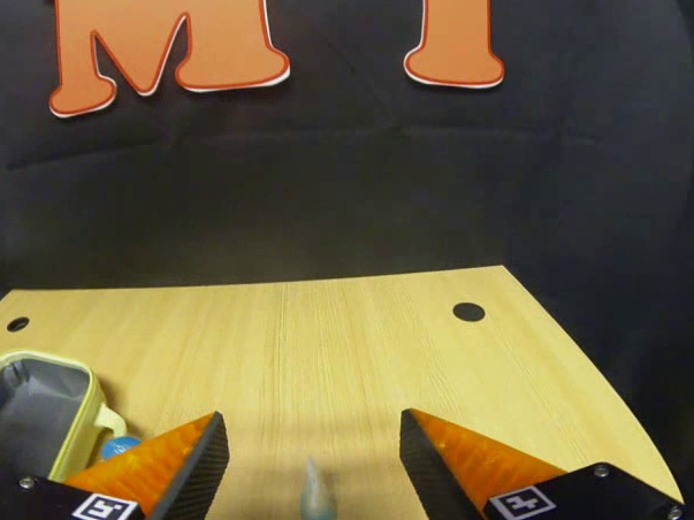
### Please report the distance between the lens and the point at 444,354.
about 48.3 centimetres

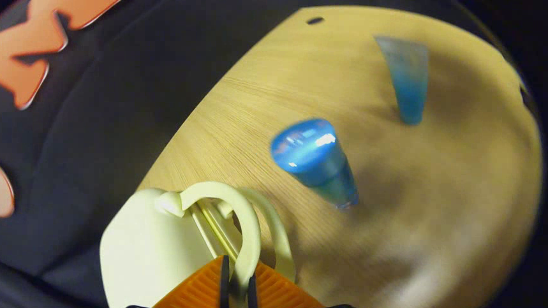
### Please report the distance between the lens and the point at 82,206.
about 38.2 centimetres

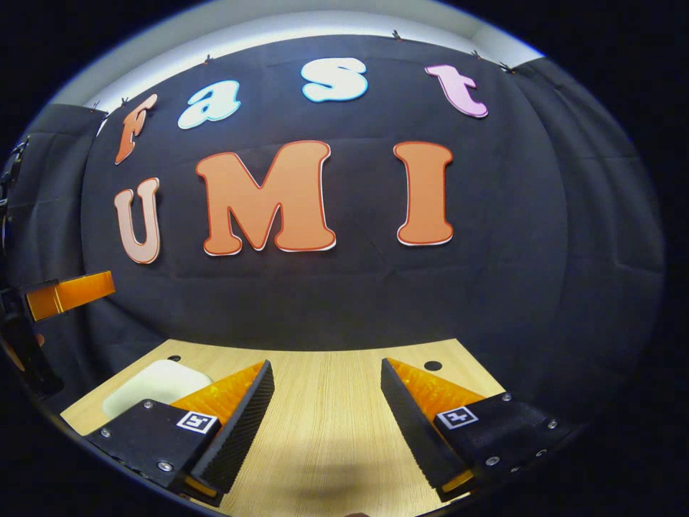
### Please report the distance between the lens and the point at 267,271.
about 58.1 centimetres

